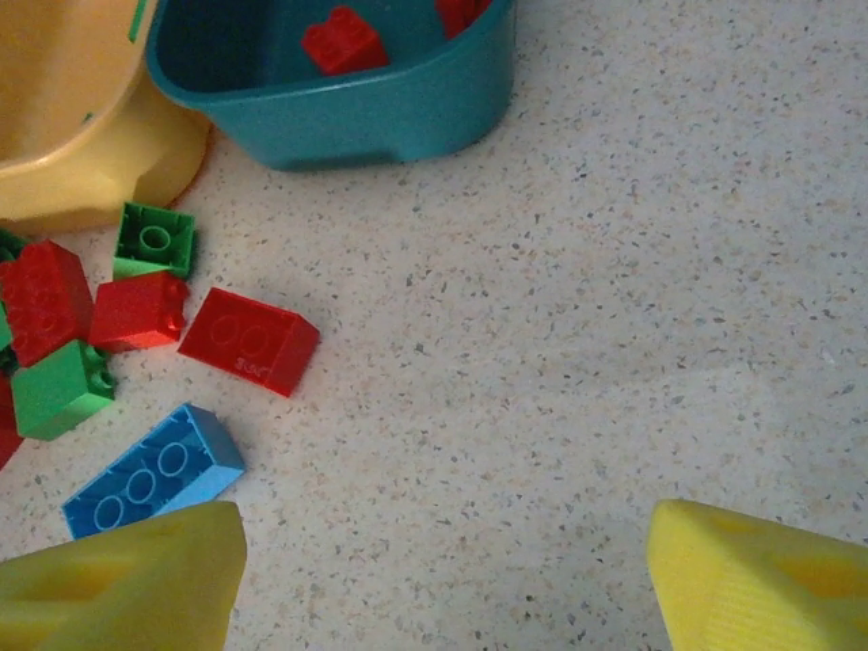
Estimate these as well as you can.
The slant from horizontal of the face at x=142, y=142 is 78°.
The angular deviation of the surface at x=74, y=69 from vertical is 88°.
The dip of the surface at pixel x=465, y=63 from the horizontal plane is 78°.
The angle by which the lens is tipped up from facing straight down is 26°.
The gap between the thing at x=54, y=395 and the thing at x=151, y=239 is 33 millimeters.
